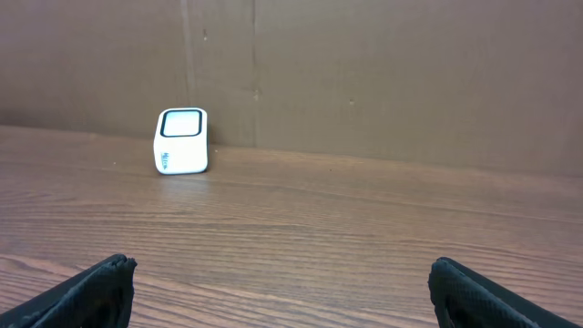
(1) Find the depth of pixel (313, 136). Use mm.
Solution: 622 mm
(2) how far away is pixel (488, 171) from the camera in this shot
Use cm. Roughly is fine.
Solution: 58 cm
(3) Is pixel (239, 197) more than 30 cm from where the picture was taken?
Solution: Yes
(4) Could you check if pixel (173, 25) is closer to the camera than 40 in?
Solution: Yes
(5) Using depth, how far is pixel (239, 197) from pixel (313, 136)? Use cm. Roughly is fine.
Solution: 23 cm
